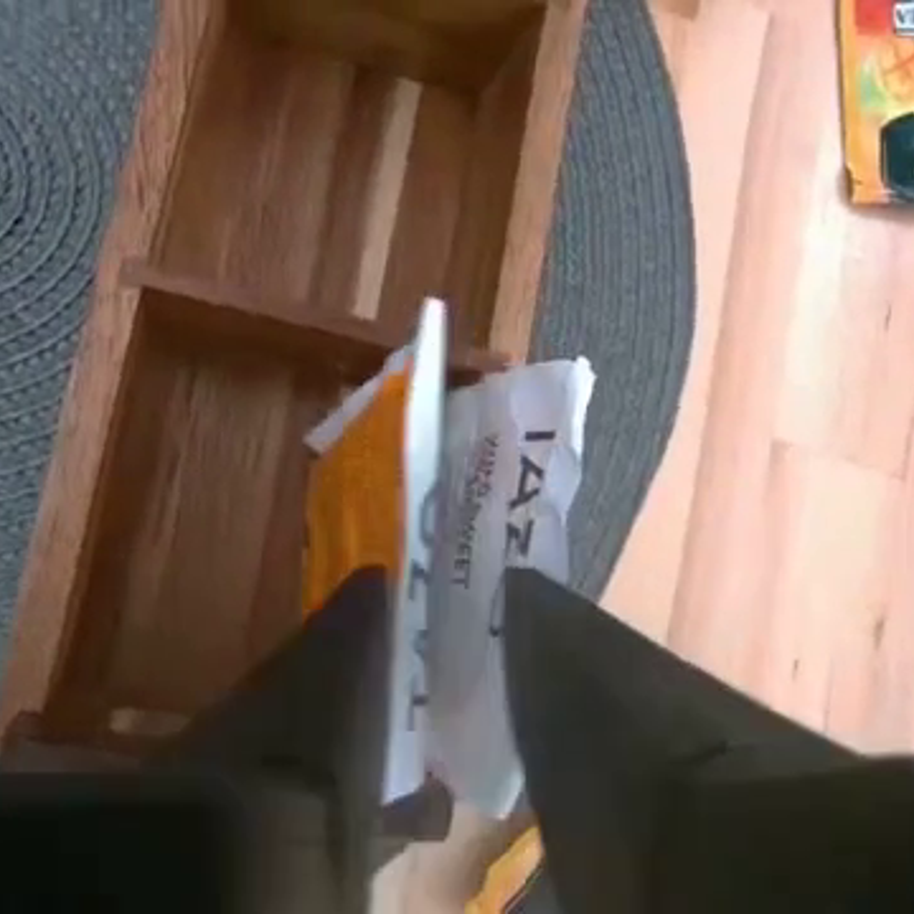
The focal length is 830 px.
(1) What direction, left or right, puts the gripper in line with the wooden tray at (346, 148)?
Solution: Left, judging by the image.
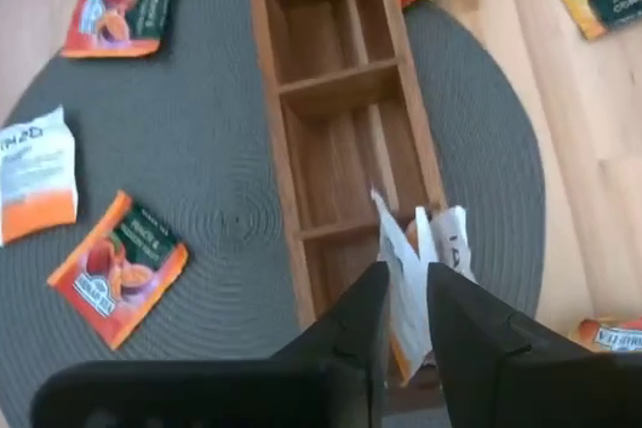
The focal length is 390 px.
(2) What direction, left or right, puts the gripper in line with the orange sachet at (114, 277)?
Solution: Left, judging by the image.
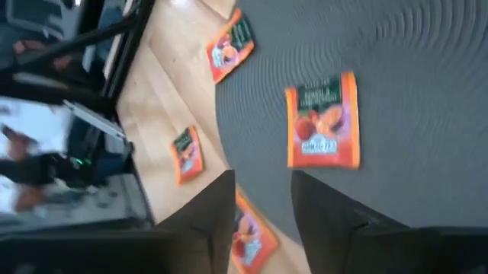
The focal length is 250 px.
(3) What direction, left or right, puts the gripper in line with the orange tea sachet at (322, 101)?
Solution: Right, judging by the image.
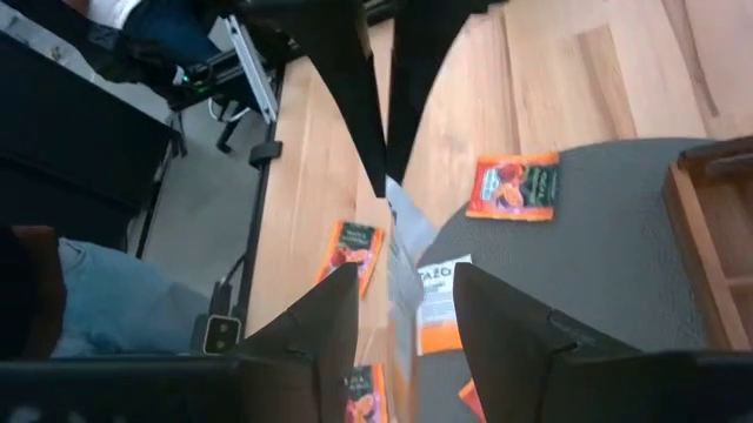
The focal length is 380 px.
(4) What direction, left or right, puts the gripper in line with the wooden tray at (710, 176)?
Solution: Right, judging by the image.
